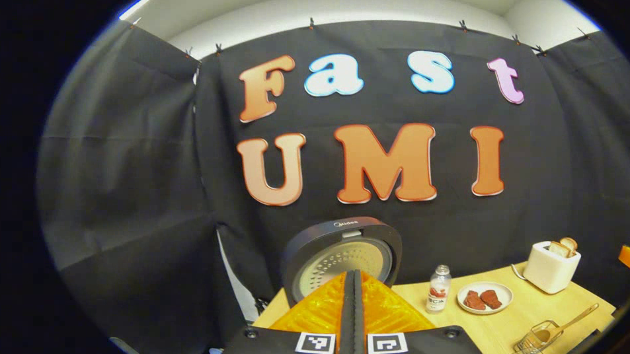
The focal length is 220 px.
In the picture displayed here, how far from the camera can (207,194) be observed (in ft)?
3.038

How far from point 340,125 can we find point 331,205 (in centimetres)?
33.6

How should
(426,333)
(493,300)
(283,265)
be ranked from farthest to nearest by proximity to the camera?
(493,300) > (283,265) > (426,333)

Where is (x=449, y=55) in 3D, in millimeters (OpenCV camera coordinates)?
(525, -601, 607)

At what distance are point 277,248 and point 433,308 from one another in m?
0.674

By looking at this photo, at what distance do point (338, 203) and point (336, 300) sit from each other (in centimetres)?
66.5

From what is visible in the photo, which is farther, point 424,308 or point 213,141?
point 213,141

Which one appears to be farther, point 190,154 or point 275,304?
point 190,154

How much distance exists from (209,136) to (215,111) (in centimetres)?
13.4

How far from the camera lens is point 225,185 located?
0.922 metres

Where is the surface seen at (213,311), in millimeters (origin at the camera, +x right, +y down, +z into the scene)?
(-510, 675, 701)

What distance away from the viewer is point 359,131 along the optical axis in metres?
0.716

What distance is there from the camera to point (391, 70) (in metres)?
0.682

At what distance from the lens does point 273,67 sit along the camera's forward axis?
0.813 metres

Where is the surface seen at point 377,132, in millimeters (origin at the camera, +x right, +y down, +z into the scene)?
(214, -181, 705)

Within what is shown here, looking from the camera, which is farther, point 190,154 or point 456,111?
point 190,154

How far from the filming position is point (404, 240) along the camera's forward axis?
0.696 metres

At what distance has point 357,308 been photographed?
0.085 meters

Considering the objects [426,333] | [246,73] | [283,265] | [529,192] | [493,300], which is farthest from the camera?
[246,73]

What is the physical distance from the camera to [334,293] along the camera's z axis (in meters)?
0.107

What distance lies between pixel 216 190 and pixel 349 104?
71.9 cm

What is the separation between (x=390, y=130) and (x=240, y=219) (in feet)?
2.561

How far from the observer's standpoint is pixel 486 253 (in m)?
0.596
